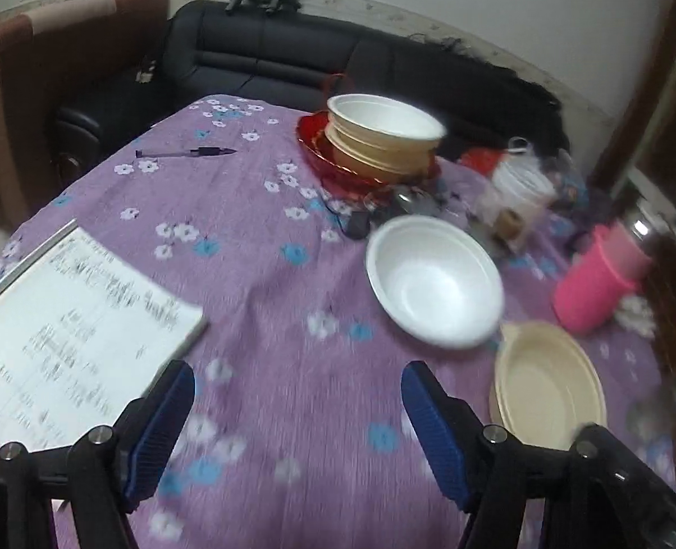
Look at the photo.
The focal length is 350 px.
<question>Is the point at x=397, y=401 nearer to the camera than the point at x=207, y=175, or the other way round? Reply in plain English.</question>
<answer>The nearer to the camera, of the point at x=207, y=175 and the point at x=397, y=401, is the point at x=397, y=401.</answer>
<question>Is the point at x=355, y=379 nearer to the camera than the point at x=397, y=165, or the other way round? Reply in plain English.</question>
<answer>The nearer to the camera, of the point at x=397, y=165 and the point at x=355, y=379, is the point at x=355, y=379.</answer>
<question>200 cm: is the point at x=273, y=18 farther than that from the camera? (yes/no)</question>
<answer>No.</answer>
